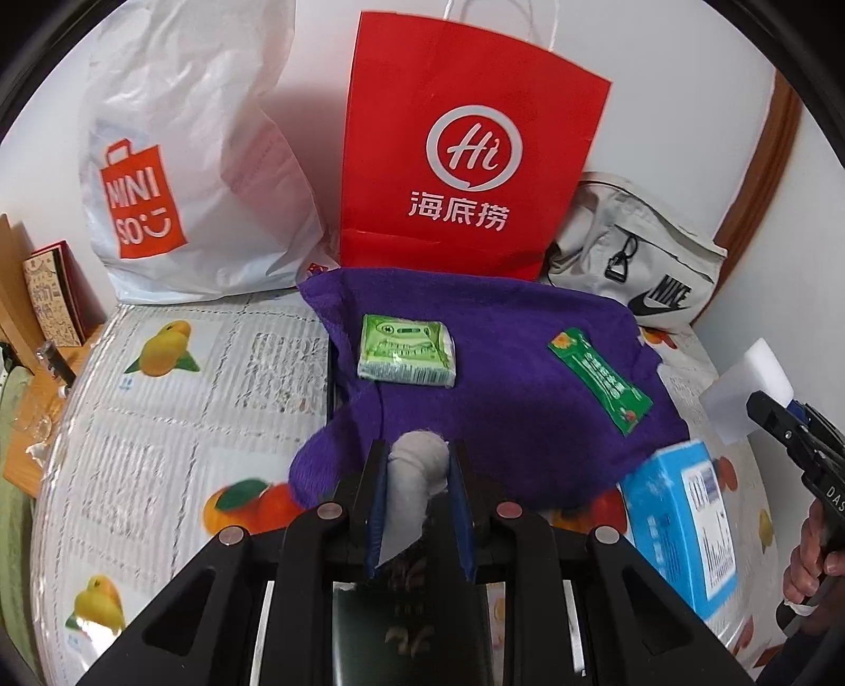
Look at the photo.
Would the green tissue pack at pixel (400, 351) make it through a 8.6 centimeters-wide passage? Reply YES or NO. -> YES
The red paper bag at pixel (470, 130) is how far from the camera in cm? Answer in a sentence. -> Measured from the camera, the red paper bag at pixel (470, 130) is 21.8 centimeters away.
Which one's further back, the blue carton at pixel (673, 496) or the green sachet at pixel (626, 403)? Answer in a sentence. -> Of the blue carton at pixel (673, 496) and the green sachet at pixel (626, 403), the one sitting further away is the green sachet.
Estimate how far from the lens the green tissue pack at pixel (400, 351) is. Use cm. Answer in a sentence. -> From where the picture was taken, the green tissue pack at pixel (400, 351) is about 23.6 centimeters away.
What length does the green tissue pack at pixel (400, 351) have in cm? Answer in a sentence. -> In real life, the green tissue pack at pixel (400, 351) is about 7.2 centimeters long.
